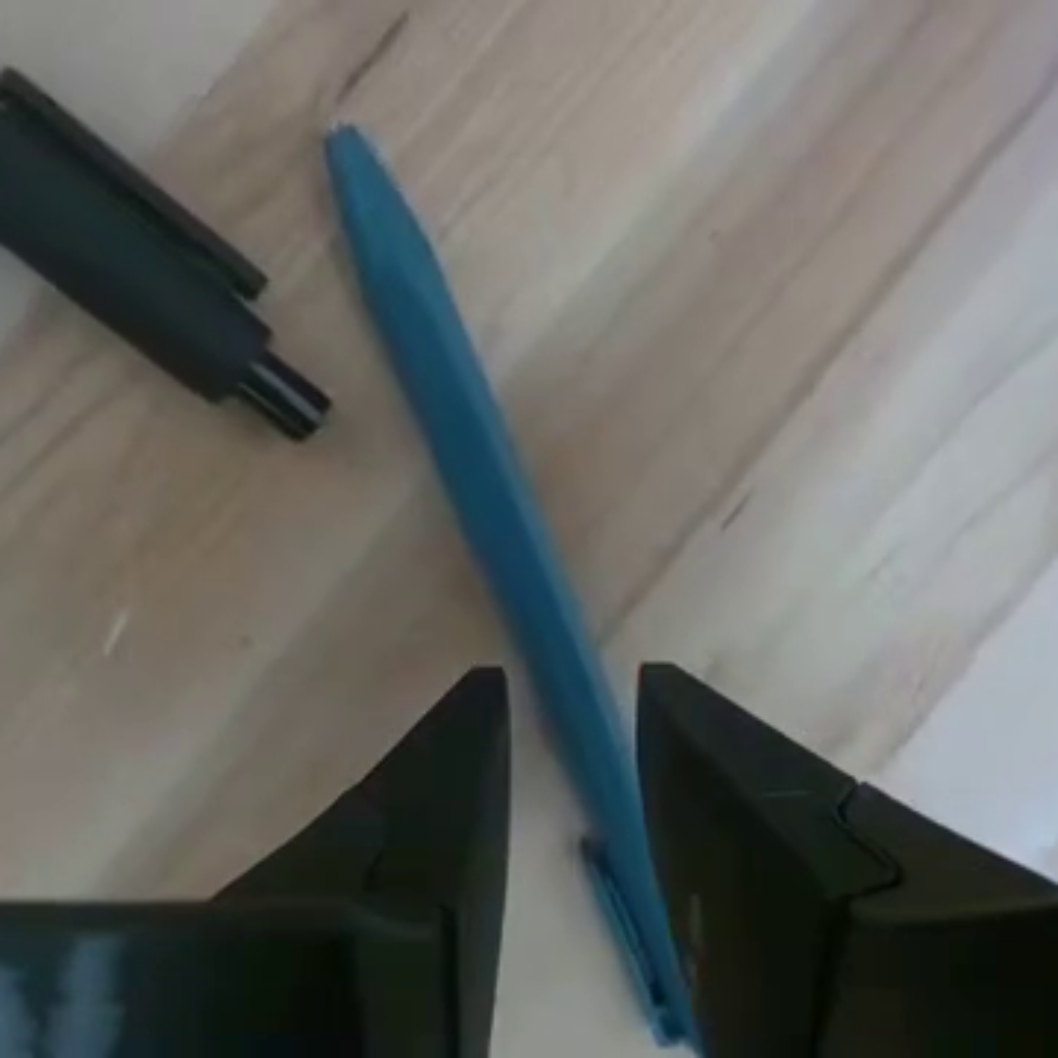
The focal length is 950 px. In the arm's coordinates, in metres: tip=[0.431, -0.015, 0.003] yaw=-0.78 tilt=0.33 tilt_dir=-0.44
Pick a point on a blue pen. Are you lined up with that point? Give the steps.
Blue pen: at (477, 515)
Spot straight below the gripper: (542, 659)
Error right in the picture ~ -0.009 m
Error up in the picture ~ 0.019 m
Picture right, in the arm's axes = (cos(yaw), sin(yaw)) = (cos(-0.78), sin(-0.78)) = (0.711, -0.703)
Picture up, in the arm's axes = (-sin(yaw), cos(yaw)) = (0.703, 0.711)
Move = error right * picture right + error up * picture up = -0.009 * (0.711, -0.703) + 0.019 * (0.703, 0.711) = (0.007, 0.020) m
Goal = tip + move = (0.431, -0.015) + (0.007, 0.020) = (0.438, 0.005) m
Length of the move = sqrt(0.007**2 + 0.020**2) = 0.021 m
Lined up (within 0.02 m)? 0.021 >= 0.02, so no
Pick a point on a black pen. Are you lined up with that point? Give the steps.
Black pen: at (10, 180)
Spot straight below the gripper: (542, 659)
Error right in the picture ~ -0.054 m
Error up in the picture ~ 0.055 m
Picture right, in the arm's axes = (cos(yaw), sin(yaw)) = (cos(-0.78), sin(-0.78)) = (0.711, -0.703)
Picture up, in the arm's axes = (-sin(yaw), cos(yaw)) = (0.703, 0.711)
Move = error right * picture right + error up * picture up = -0.054 * (0.711, -0.703) + 0.055 * (0.703, 0.711) = (0.000, 0.077) m
Goal = tip + move = (0.431, -0.015) + (0.000, 0.077) = (0.431, 0.062) m
Length of the move = sqrt(0.000**2 + 0.077**2) = 0.077 m
Lined up (within 0.02 m)? 0.077 >= 0.02, so no
